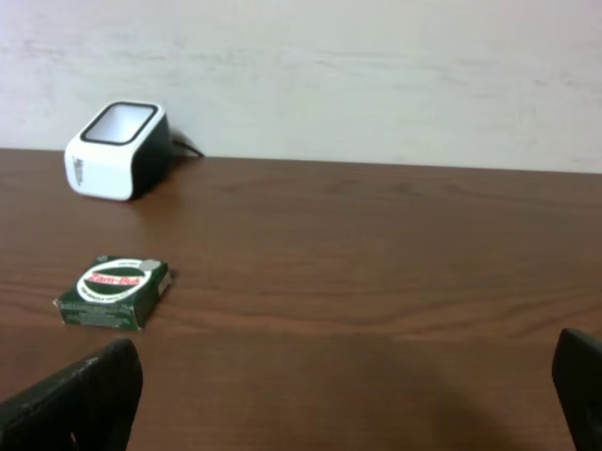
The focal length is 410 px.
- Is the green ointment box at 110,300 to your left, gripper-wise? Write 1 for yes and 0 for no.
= 1
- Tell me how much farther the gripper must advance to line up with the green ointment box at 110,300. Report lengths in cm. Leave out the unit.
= 18.6
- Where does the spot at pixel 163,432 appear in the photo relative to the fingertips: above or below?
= below
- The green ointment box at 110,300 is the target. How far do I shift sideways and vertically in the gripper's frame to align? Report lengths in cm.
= left 17.6, down 11.2
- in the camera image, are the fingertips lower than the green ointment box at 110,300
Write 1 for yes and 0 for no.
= 1
